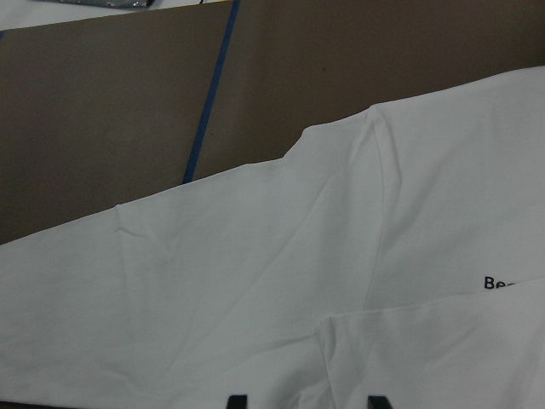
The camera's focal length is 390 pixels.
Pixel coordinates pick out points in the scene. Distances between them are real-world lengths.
pixel (496,20) → pixel (106,140) length:
0.412 metres
estimated depth of pixel (221,241):
0.348 metres
range to pixel (496,20):
0.361 metres
depth of pixel (163,231):
0.370 metres
pixel (295,143) observed depth:
0.369 metres
